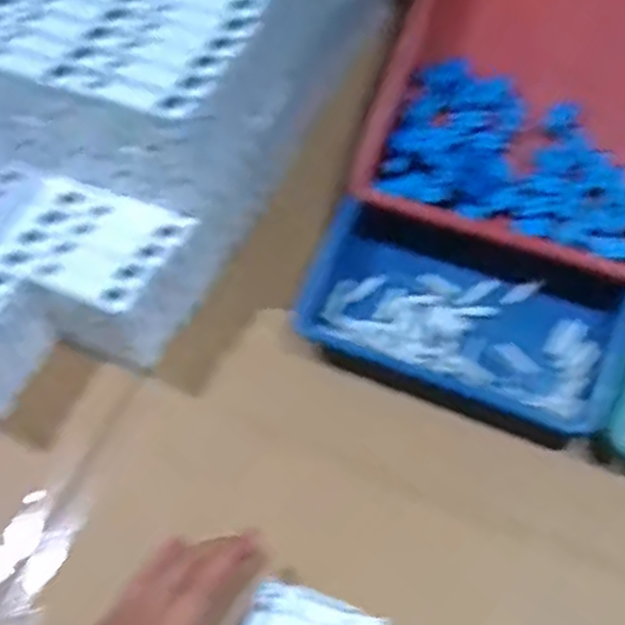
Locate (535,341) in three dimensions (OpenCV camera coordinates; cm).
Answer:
(17.2, 2.3, 58.0)

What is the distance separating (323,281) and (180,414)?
0.518 ft

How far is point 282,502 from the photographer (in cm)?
61.9

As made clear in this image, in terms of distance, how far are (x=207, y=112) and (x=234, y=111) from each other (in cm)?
3.5

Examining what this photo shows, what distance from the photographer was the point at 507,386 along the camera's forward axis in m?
0.568

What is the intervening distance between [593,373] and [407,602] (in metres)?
0.233

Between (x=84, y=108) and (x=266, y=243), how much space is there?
0.195 m

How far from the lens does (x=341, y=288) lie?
611mm

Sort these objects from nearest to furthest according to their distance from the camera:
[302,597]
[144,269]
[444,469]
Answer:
[302,597] → [144,269] → [444,469]

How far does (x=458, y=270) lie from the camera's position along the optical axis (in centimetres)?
60.7

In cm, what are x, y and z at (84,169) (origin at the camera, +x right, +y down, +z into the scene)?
(-17.4, -10.7, 59.0)

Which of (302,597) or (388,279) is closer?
(302,597)

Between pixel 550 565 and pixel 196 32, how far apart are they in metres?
0.487

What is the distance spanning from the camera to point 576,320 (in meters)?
0.576

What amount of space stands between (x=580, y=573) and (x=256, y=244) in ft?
1.268

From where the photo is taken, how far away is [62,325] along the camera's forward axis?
1.975 ft

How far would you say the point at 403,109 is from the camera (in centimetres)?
61.6

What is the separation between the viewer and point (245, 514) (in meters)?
0.611

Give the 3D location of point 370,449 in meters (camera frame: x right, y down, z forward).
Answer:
(0.049, 0.117, 0.628)

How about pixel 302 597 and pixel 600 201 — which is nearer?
pixel 302 597

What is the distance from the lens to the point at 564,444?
539 mm

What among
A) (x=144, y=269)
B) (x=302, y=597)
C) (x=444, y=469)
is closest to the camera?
(x=302, y=597)
